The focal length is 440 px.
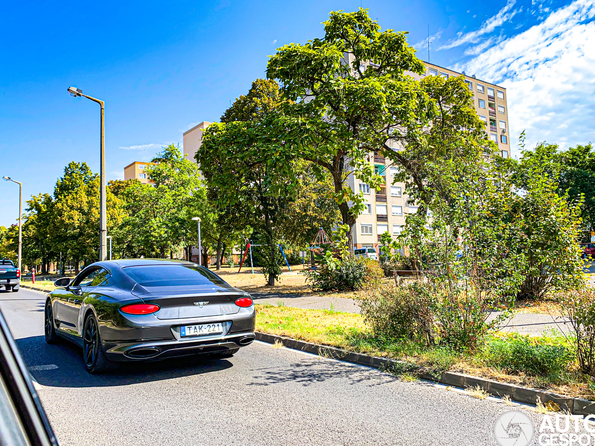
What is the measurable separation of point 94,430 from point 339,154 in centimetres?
1416

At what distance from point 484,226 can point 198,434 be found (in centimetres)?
466

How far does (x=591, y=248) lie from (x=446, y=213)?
43.3 metres

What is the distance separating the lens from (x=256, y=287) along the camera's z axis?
20.6m

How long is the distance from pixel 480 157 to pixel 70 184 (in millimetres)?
44263

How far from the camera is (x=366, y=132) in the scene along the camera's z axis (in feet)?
51.4

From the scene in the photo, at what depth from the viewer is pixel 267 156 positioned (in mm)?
14438

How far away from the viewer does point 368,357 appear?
634cm

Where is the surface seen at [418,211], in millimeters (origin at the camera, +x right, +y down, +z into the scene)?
(2160, -212, 7893)

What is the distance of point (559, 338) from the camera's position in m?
6.21

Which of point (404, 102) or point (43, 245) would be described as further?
point (43, 245)

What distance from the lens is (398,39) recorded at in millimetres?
15497

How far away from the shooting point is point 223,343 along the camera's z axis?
19.2 ft

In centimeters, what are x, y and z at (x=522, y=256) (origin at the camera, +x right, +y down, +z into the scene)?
(316, 48, 623)

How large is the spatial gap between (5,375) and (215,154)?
15885 mm

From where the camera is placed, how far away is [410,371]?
5.72 m

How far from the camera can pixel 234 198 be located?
1635cm

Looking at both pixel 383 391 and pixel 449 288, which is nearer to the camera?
pixel 383 391

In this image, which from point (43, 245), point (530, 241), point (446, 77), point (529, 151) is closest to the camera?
point (530, 241)

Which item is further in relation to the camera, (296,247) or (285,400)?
(296,247)

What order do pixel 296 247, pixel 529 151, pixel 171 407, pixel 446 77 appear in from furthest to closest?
pixel 296 247, pixel 446 77, pixel 529 151, pixel 171 407

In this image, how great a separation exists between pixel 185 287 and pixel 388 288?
10.7 feet

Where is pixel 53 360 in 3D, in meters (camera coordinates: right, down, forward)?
(-3.73, 2.11, 6.71)
